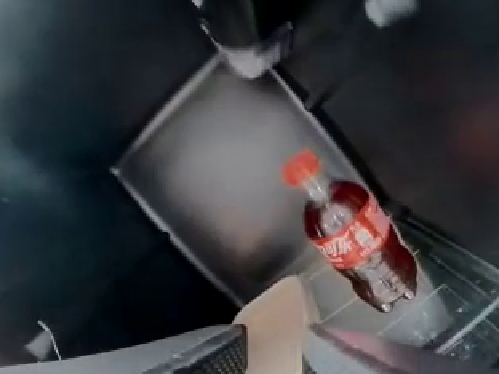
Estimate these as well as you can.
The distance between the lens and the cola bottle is 18 centimetres.
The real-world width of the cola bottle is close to 6 centimetres.
